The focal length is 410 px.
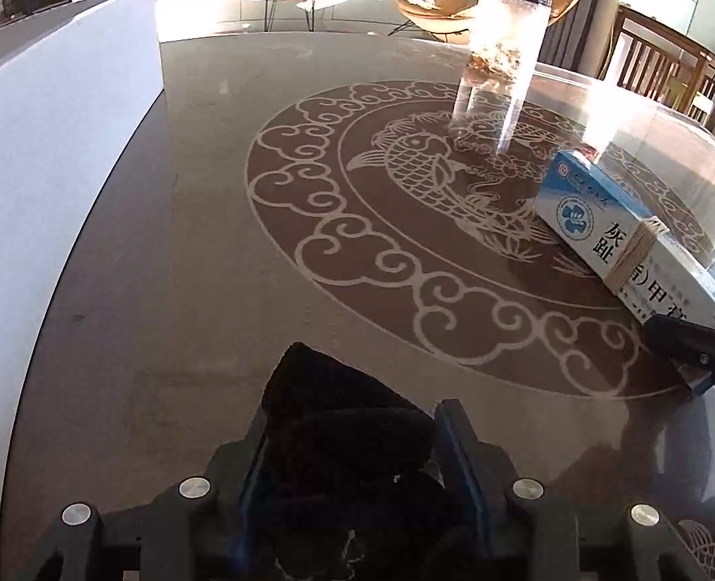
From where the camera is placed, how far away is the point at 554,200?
0.683 ft

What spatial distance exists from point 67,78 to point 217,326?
0.145 metres

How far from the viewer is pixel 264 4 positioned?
6.887ft

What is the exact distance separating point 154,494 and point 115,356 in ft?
0.187

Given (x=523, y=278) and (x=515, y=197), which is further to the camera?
(x=515, y=197)

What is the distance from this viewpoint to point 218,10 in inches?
82.21

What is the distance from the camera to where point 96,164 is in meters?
0.191

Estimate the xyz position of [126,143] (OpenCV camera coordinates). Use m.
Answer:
(-0.156, -0.101, 0.235)

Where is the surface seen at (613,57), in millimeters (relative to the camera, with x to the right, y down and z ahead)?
(1500, -1386, 1791)

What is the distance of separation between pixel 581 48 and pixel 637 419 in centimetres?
272.6

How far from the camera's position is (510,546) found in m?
0.059

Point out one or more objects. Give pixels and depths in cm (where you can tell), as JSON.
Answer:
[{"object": "black fuzzy pouch", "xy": [346, 417], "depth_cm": 9.2}, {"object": "tall clear jar", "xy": [500, 57]}]

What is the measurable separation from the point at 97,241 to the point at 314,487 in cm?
16.4

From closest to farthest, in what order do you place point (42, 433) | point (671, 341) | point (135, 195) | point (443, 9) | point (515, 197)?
point (42, 433), point (671, 341), point (135, 195), point (515, 197), point (443, 9)

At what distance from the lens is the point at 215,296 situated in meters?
0.160

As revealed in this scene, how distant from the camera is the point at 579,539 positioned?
0.060m

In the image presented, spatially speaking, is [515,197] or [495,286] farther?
[515,197]

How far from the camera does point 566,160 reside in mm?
196
